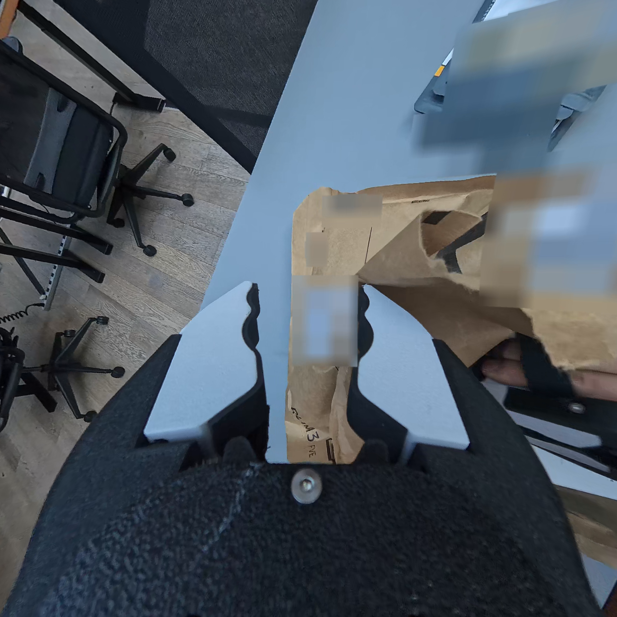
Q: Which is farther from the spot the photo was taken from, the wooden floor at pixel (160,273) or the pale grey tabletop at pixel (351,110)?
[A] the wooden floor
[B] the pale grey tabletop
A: A
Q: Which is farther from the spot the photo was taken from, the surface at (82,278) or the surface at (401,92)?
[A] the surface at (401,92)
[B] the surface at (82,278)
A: B
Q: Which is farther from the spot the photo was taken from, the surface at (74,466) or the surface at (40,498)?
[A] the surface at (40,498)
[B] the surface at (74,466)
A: A
